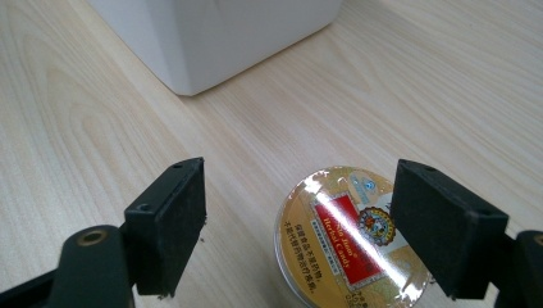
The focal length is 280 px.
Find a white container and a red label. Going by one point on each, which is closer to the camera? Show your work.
White container: pixel (199, 40), depth ≈ 15.3 cm
Red label: pixel (338, 213), depth ≈ 13.1 cm
Depths: 13.1 < 15.3
Answer: red label
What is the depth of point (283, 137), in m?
0.179
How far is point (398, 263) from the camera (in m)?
0.121
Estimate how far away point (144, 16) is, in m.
0.141
